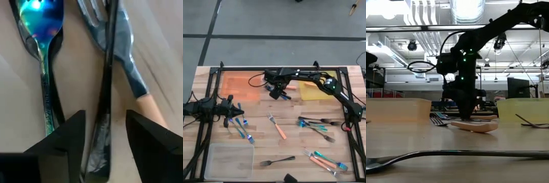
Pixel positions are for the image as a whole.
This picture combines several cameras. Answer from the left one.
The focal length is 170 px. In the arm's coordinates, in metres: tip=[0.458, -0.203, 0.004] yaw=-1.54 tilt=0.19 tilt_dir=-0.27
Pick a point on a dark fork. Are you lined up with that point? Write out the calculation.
Dark fork: at (106, 76)
Spot straight below the gripper: (110, 119)
Offset right in the picture: about -0.003 m
Offset up in the picture: about 0.028 m
Picture right, in the arm's axes = (cos(yaw), sin(yaw)) = (cos(-1.54), sin(-1.54)) = (0.031, -1.000)
Picture up, in the arm's axes = (-sin(yaw), cos(yaw)) = (1.000, 0.031)
Move = offset right * picture right + offset up * picture up = -0.003 * (0.031, -1.000) + 0.028 * (1.000, 0.031) = (0.028, 0.004) m
Goal = tip + move = (0.458, -0.203) + (0.028, 0.004) = (0.486, -0.199) m
Length of the move = sqrt(0.028^2 + 0.004^2) = 0.028 m
Lined up (within 0.02 m)? 0.028 >= 0.02, so no
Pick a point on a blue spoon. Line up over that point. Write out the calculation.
Blue spoon: at (41, 30)
Spot straight below the gripper: (110, 119)
Offset right in the picture: about -0.039 m
Offset up in the picture: about 0.053 m
Picture right, in the arm's axes = (cos(yaw), sin(yaw)) = (cos(-1.54), sin(-1.54)) = (0.031, -1.000)
Picture up, in the arm's axes = (-sin(yaw), cos(yaw)) = (1.000, 0.031)
Move = offset right * picture right + offset up * picture up = -0.039 * (0.031, -1.000) + 0.053 * (1.000, 0.031) = (0.052, 0.041) m
Goal = tip + move = (0.458, -0.203) + (0.052, 0.041) = (0.510, -0.162) m
Length of the move = sqrt(0.052^2 + 0.041^2) = 0.066 m
Already lined up (within 0.02 m)? 0.066 >= 0.02, so no
